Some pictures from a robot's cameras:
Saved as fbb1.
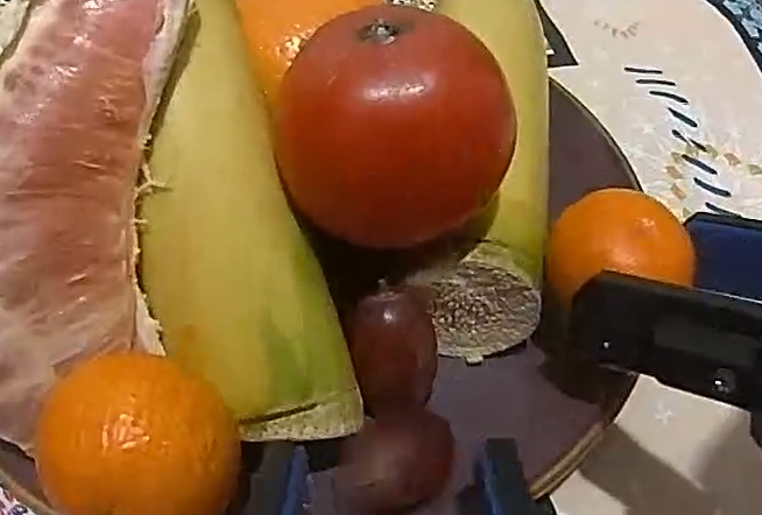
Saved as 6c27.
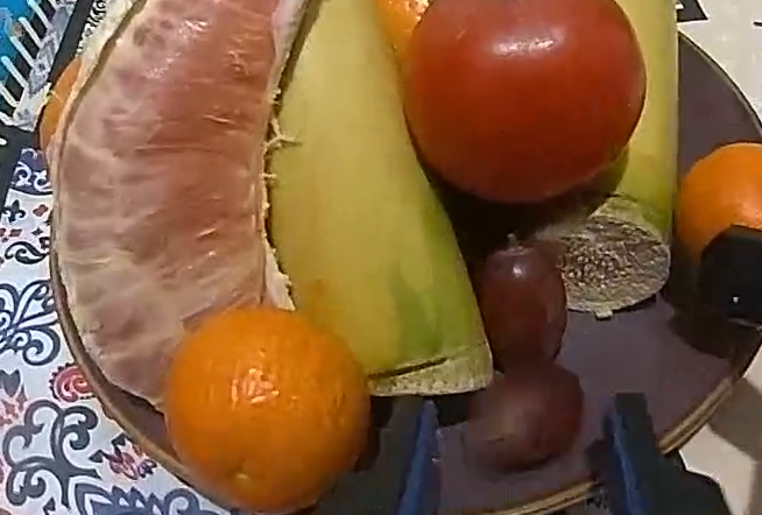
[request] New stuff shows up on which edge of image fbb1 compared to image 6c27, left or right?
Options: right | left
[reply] right
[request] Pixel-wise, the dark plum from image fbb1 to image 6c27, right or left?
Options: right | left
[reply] right
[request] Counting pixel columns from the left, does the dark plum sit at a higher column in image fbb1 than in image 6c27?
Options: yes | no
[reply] no
